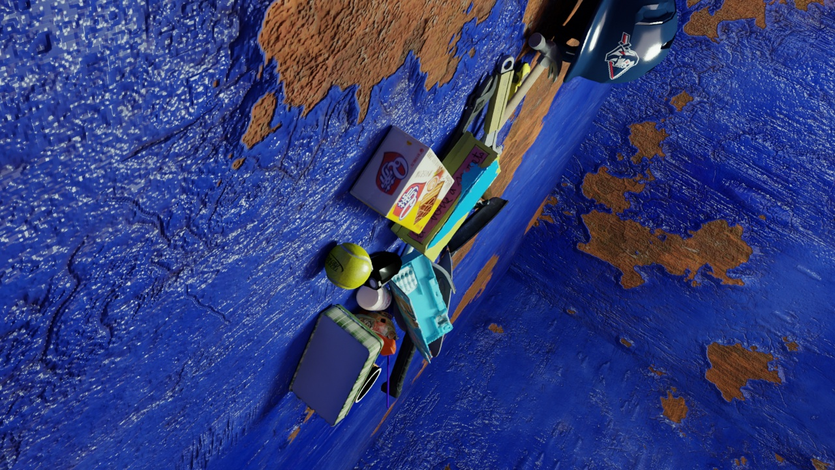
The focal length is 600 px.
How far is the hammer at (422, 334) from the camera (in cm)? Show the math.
Opposite edges: (404, 255), (397, 397)
True size parallel to the image plane ≈ 31.9 cm
Size in the image = √((404 − 397)² + (397 − 255)²) = 142 px
Depth = focal length × true size / size in the image = 600 × 31.9 / 142 = 134.8 cm
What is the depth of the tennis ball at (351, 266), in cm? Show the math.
Opposite edges: (324, 266), (372, 266)
True size parallel to the image plane ≈ 6.9 cm
Size in the image = 372 − 324 = 48 px
Depth = focal length × true size / size in the image = 600 × 6.9 / 48 = 86.2 cm
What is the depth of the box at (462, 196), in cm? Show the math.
Opposite edges: (488, 146), (411, 246)
True size parallel to the image plane ≈ 22.5 cm
Size in the image = √((488 − 411)² + (246 − 146)²) = 126 px
Depth = focal length × true size / size in the image = 600 × 22.5 / 126 = 107.1 cm
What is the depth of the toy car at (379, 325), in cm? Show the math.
Opposite edges: (355, 314), (396, 333)
True size parallel to the image plane ≈ 8.7 cm
Size in the image = √((396 − 355)² + (333 − 314)²) = 45 px
Depth = focal length × true size / size in the image = 600 × 8.7 / 45 = 116.0 cm
